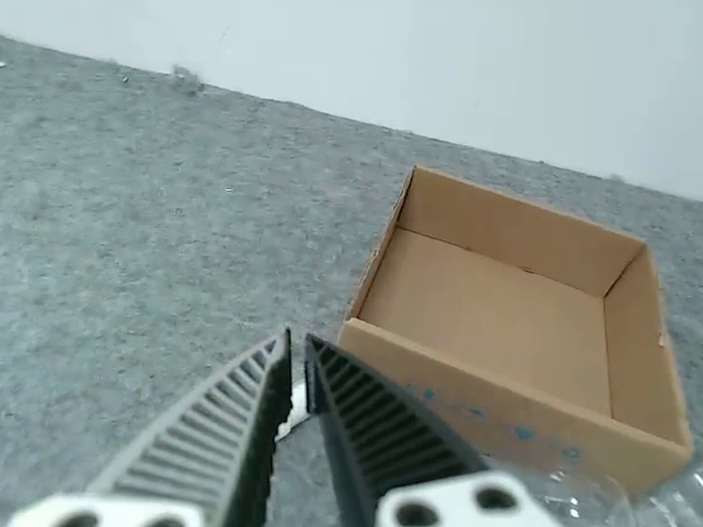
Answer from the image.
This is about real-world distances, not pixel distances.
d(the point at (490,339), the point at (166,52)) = 40.4 centimetres
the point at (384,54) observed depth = 46.0 centimetres
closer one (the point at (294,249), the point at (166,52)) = the point at (294,249)
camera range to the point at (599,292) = 37.3 centimetres
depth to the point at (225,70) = 50.2 centimetres
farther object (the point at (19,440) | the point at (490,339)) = the point at (490,339)
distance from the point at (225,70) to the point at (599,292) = 39.1 centimetres
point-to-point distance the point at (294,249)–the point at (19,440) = 18.2 centimetres
